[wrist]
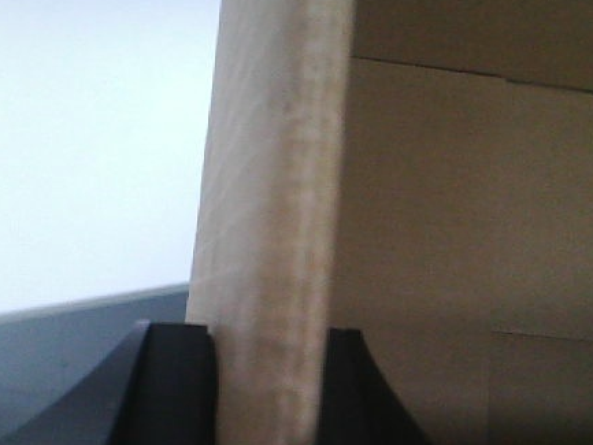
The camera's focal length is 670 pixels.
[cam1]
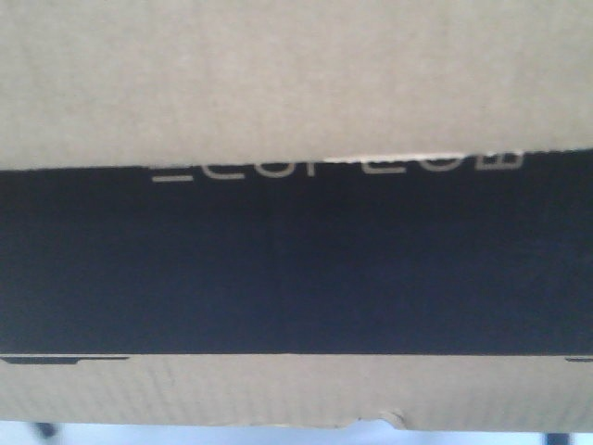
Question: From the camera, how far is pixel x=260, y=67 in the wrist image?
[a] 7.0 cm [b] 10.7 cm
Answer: [b]

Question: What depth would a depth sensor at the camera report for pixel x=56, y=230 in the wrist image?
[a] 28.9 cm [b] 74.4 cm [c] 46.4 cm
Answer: [c]

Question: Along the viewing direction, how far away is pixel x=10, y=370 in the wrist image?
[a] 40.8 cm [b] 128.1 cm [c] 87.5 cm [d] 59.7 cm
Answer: [b]

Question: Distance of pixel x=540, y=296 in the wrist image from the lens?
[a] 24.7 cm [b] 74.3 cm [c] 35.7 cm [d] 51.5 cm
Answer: [c]

